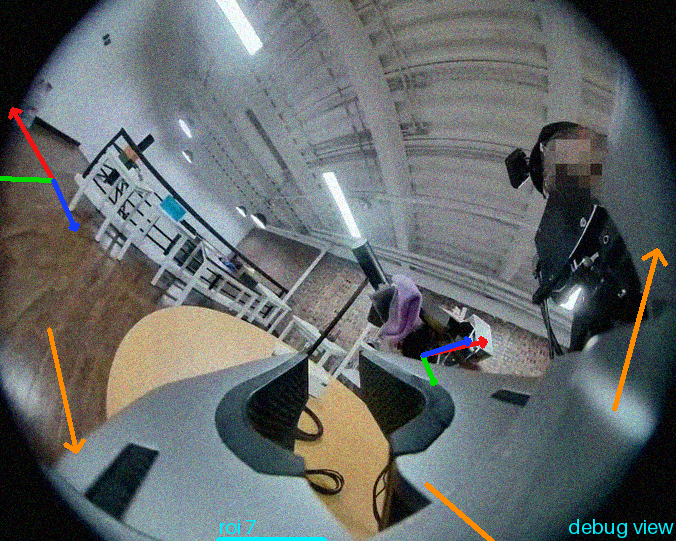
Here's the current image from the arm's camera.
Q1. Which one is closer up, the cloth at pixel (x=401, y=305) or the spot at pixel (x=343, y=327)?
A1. The cloth at pixel (x=401, y=305).

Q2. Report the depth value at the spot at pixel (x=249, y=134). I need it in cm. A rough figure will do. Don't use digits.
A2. Two hundred twenty-three centimetres.

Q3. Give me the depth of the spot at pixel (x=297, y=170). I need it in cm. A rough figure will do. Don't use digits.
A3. Two hundred fifty-nine centimetres.

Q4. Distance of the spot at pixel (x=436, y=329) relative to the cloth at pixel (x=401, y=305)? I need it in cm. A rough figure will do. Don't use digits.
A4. Eight centimetres.

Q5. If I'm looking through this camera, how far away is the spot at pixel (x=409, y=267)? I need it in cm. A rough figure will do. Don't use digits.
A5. Two hundred eighty centimetres.

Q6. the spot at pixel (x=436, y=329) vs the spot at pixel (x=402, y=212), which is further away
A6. The spot at pixel (x=402, y=212).

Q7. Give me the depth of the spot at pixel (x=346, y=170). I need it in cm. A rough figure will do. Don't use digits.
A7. Two hundred thirty centimetres.

